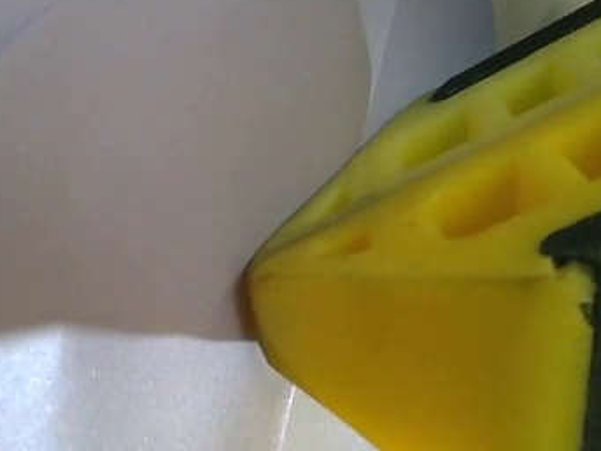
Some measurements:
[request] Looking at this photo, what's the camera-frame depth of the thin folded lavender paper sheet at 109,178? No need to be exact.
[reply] 69 millimetres.
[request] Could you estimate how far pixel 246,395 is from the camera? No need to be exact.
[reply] 90 millimetres.
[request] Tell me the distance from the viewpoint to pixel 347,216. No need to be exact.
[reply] 81 millimetres.
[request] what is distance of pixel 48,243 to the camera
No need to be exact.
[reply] 65 millimetres.
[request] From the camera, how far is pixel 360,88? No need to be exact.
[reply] 95 millimetres.
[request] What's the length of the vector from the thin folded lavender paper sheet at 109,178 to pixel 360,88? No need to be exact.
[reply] 40 millimetres.
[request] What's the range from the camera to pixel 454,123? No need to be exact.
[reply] 92 millimetres.
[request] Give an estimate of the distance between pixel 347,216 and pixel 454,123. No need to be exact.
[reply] 22 millimetres.
